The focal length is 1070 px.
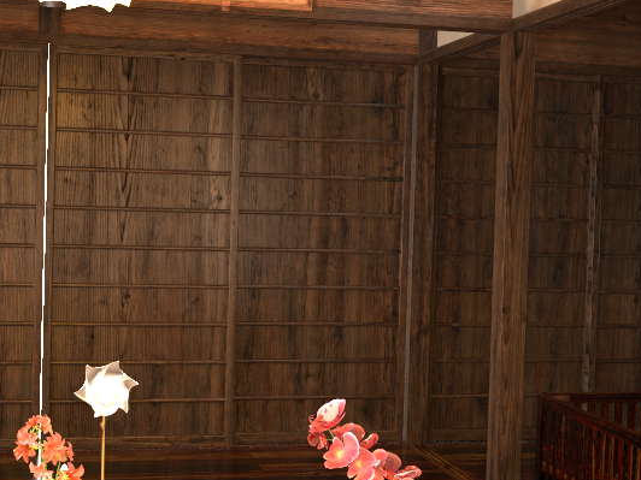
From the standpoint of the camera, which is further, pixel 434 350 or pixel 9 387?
pixel 434 350

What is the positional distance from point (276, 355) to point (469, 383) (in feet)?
3.54

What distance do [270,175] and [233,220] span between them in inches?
12.3

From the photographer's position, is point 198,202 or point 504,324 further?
point 198,202

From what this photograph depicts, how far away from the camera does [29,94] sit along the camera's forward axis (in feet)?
16.9

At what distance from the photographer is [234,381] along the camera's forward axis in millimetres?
5504

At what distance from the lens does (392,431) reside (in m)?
5.71

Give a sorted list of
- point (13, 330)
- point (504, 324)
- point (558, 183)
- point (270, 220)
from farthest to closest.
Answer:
point (558, 183), point (270, 220), point (13, 330), point (504, 324)

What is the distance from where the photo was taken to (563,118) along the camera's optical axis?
5.89 m

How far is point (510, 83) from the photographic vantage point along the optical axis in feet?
14.7

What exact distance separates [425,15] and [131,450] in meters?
2.57

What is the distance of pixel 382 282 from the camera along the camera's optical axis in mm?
5677

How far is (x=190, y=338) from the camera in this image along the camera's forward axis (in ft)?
17.7

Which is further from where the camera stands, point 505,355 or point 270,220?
point 270,220

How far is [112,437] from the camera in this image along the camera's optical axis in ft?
17.4

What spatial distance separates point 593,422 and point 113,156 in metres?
2.63

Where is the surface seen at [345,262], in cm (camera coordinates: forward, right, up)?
(562, 13, -12)

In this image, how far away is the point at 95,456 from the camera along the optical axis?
16.9ft

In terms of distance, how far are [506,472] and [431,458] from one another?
0.85 meters

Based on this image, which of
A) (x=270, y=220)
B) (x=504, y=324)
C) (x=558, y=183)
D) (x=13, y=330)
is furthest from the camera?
(x=558, y=183)

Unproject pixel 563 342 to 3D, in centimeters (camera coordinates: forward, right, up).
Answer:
(595, 133, -56)

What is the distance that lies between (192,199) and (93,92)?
0.72m

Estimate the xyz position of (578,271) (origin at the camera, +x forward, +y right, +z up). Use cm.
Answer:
(595, 142, -17)
